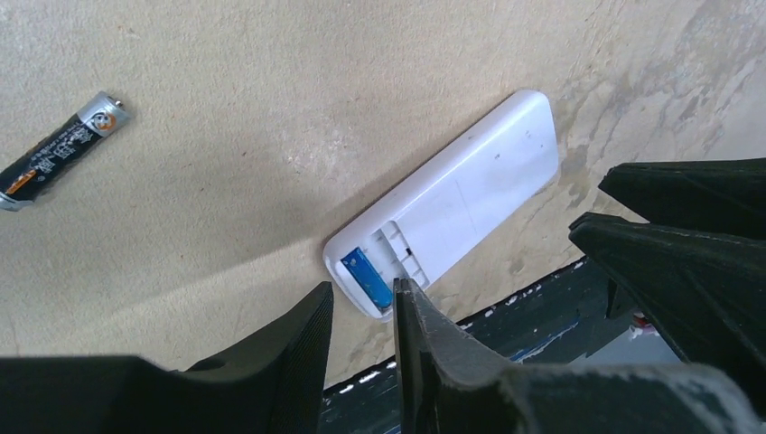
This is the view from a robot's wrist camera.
> What is the projected distance from the fingertips to the blue battery near (358,264) along the approach direction? Give it in mm.
About 20 millimeters
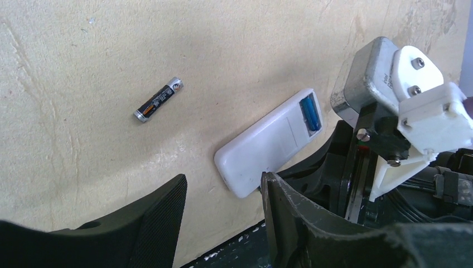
> What is the projected distance from the fingertips to the battery near (174,85) along the approach direction? Give it in mm.
About 68 millimeters
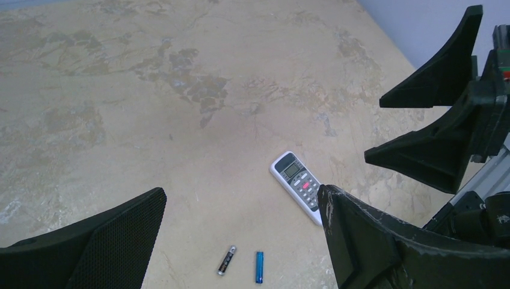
> What is the projected distance from the fingertips to the blue battery near (259,271) along the approach direction? Give it in mm.
About 35 millimeters
